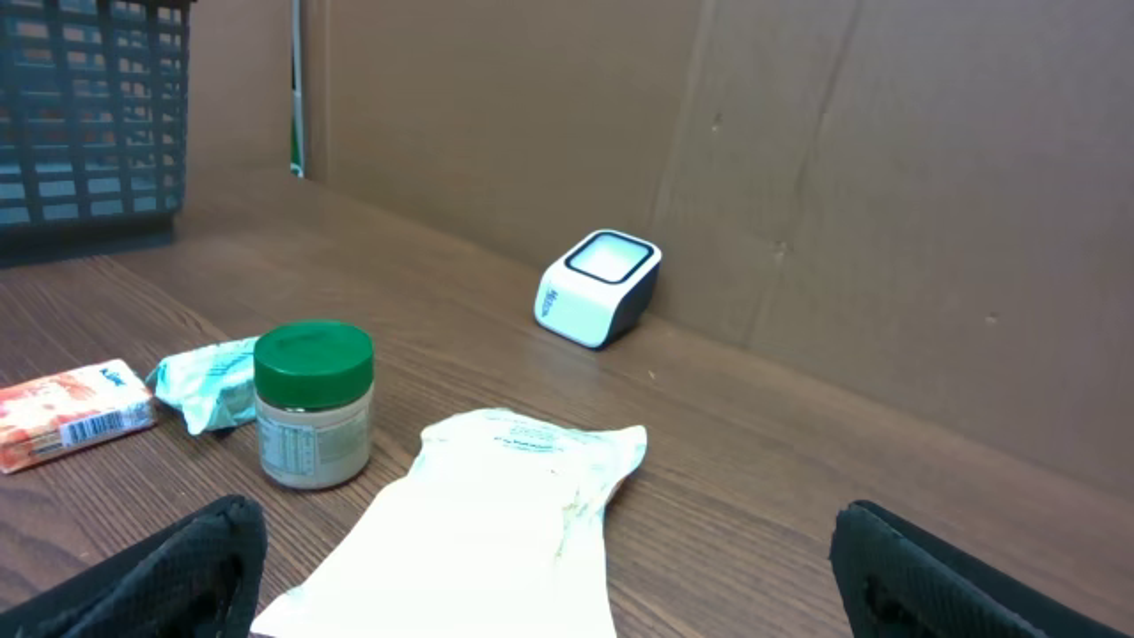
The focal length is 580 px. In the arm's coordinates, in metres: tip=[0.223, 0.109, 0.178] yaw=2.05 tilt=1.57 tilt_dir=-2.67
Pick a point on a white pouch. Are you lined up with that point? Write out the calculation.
White pouch: at (470, 555)
Going straight down, the gripper lands: below the picture
Gap right in the picture ≈ -0.019 m
Gap up in the picture ≈ 0.142 m
Picture right, in the arm's axes = (cos(yaw), sin(yaw)) = (cos(2.05), sin(2.05)) = (-0.461, 0.887)
Picture up, in the arm's axes = (-sin(yaw), cos(yaw)) = (-0.887, -0.461)
Move = gap right * picture right + gap up * picture up = -0.019 * (-0.461, 0.887) + 0.142 * (-0.887, -0.461) = (-0.117, -0.082) m
Goal = tip + move = (0.223, 0.109) + (-0.117, -0.082) = (0.106, 0.027) m
Length of the move = sqrt((-0.117)^2 + (-0.082)^2) = 0.143 m
Lined up (within 0.02 m)? 0.143 >= 0.02, so no
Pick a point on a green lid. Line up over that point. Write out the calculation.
Green lid: at (312, 357)
Going straight down, the gripper lands: below the picture
Gap right in the picture ≈ -0.126 m
Gap up in the picture ≈ 0.214 m
Picture right, in the arm's axes = (cos(yaw), sin(yaw)) = (cos(2.05), sin(2.05)) = (-0.461, 0.887)
Picture up, in the arm's axes = (-sin(yaw), cos(yaw)) = (-0.887, -0.461)
Move = gap right * picture right + gap up * picture up = -0.126 * (-0.461, 0.887) + 0.214 * (-0.887, -0.461) = (-0.132, -0.210) m
Goal = tip + move = (0.223, 0.109) + (-0.132, -0.210) = (0.091, -0.101) m
Length of the move = sqrt((-0.132)^2 + (-0.210)^2) = 0.248 m
Lined up to begin with (within 0.02 m)? 0.248 >= 0.02, so no
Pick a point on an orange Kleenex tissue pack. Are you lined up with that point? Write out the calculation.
Orange Kleenex tissue pack: at (68, 410)
Going straight down, the gripper lands: below the picture
Gap right in the picture ≈ -0.269 m
Gap up in the picture ≈ 0.209 m
Picture right, in the arm's axes = (cos(yaw), sin(yaw)) = (cos(2.05), sin(2.05)) = (-0.461, 0.887)
Picture up, in the arm's axes = (-sin(yaw), cos(yaw)) = (-0.887, -0.461)
Move = gap right * picture right + gap up * picture up = -0.269 * (-0.461, 0.887) + 0.209 * (-0.887, -0.461) = (-0.061, -0.335) m
Goal = tip + move = (0.223, 0.109) + (-0.061, -0.335) = (0.162, -0.226) m
Length of the move = sqrt((-0.061)^2 + (-0.335)^2) = 0.341 m
Lined up (within 0.02 m)? 0.341 >= 0.02, so no
